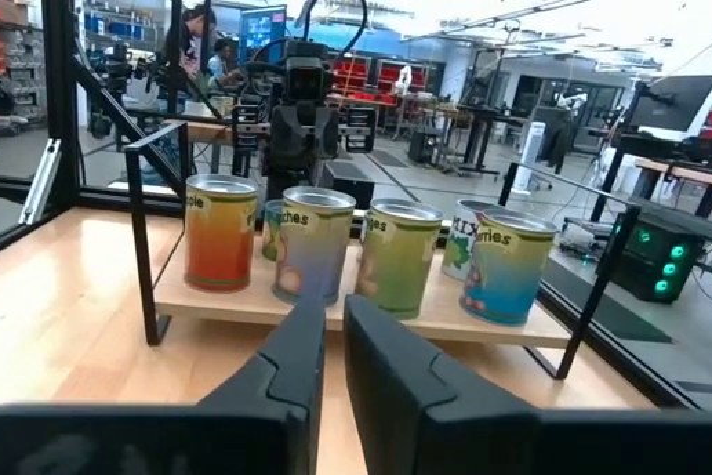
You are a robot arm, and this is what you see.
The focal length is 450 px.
Teleop check — nudging the hand 200 millimetres forward, would it still be short of the cans at (309, 247)? Write 1 for yes and 0 for no.

1

